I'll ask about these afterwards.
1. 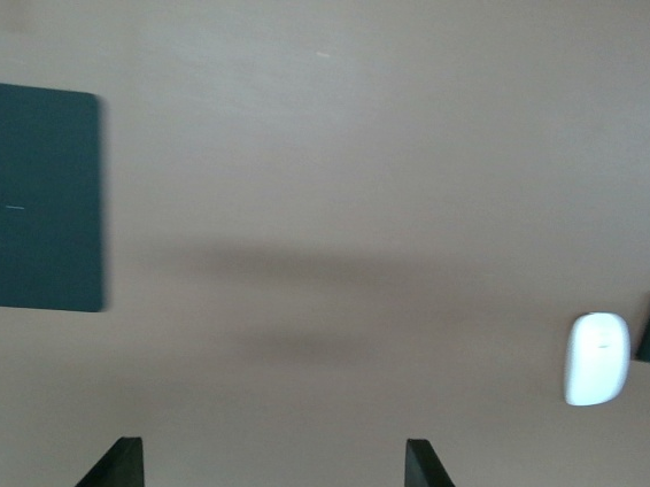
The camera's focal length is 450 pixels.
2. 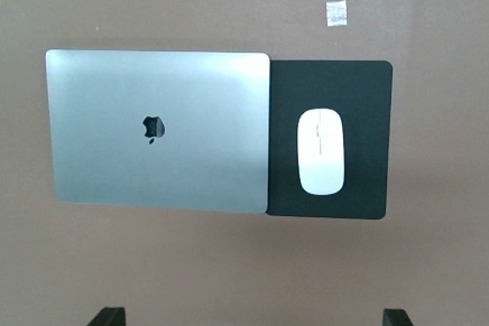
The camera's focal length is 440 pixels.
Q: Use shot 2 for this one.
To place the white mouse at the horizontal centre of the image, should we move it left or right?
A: left
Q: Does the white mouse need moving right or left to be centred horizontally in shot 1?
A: left
